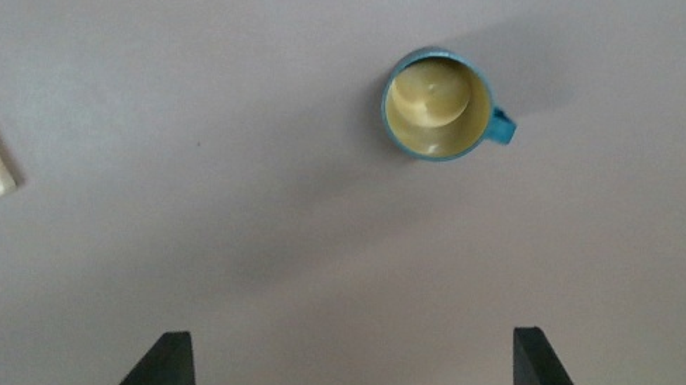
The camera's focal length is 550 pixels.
**The cup: left or right of the hand?**
right

**Would the jaws have to travel up or down in the wrist-cam image to be aimed directly at the cup?**
up

**What's the approach distance from the fingertips to the cup? [cm]**
~34.5 cm

